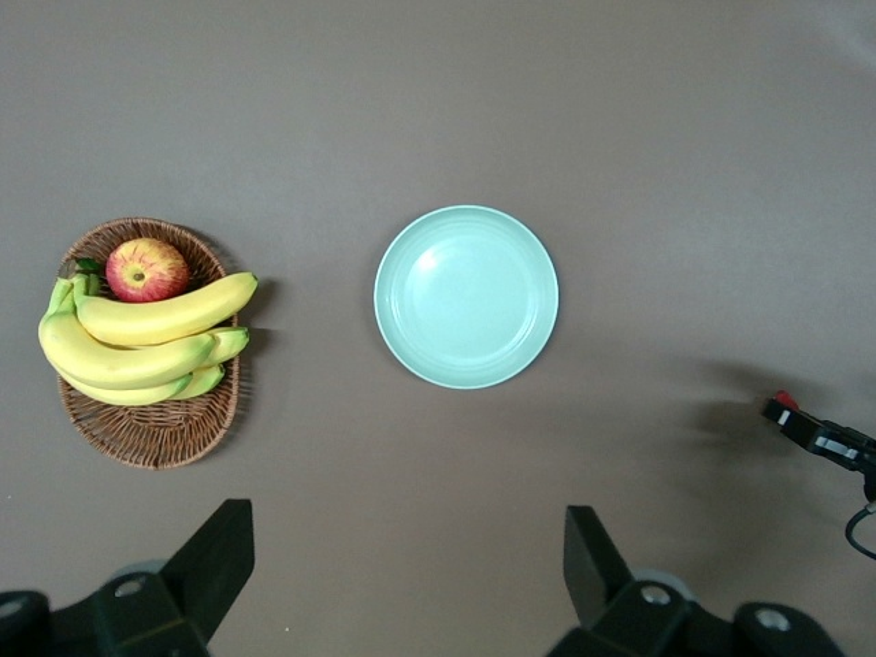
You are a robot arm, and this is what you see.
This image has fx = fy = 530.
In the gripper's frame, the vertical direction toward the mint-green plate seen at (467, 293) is up.
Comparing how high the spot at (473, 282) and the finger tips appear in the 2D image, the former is higher.
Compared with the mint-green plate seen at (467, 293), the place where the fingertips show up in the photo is lower.
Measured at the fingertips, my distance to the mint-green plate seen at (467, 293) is 44 centimeters.
